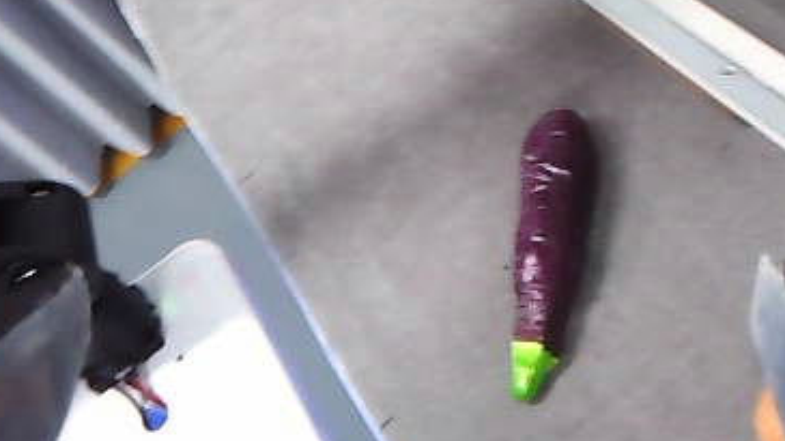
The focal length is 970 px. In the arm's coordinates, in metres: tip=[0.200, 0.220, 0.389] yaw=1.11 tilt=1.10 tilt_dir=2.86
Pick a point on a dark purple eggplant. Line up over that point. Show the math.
Dark purple eggplant: pixel (549, 229)
Going straight down, the gripper lands: below the image
Gap right in the image: about -0.049 m
Gap up in the image: about 0.230 m
Image right, in the arm's axes = (cos(yaw), sin(yaw)) = (cos(1.11), sin(1.11)) = (0.445, 0.896)
Image up, in the arm's axes = (-sin(yaw), cos(yaw)) = (-0.896, 0.445)
Move = gap right * image right + gap up * image up = -0.049 * (0.445, 0.896) + 0.230 * (-0.896, 0.445) = (-0.228, 0.058) m
New position = tip + move = (0.200, 0.220) + (-0.228, 0.058) = (-0.028, 0.278) m
Length of the move = sqrt((-0.228)^2 + 0.058^2) = 0.235 m
Lined up already (within 0.02 m)? 0.235 >= 0.02, so no
